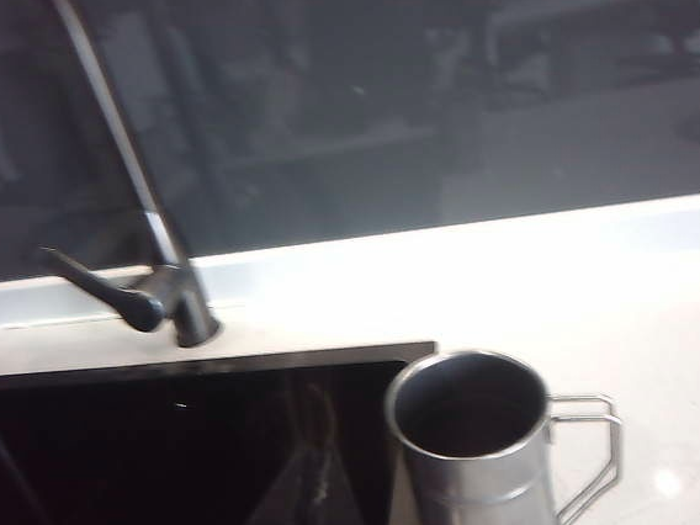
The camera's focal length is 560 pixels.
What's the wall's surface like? The wall is smooth and glossy, with blurry reflections in it.
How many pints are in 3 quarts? There are 6 pints in 3 quarts.
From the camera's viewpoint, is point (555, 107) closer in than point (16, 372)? Yes.
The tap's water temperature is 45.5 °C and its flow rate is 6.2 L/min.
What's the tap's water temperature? The tap's water temperature is 45.5 °C.
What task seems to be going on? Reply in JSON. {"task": "handling a metal mug at a sink"}
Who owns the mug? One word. Unknown
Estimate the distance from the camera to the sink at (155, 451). Approximately 0.546m.
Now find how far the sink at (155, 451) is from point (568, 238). Approximately 0.444m.
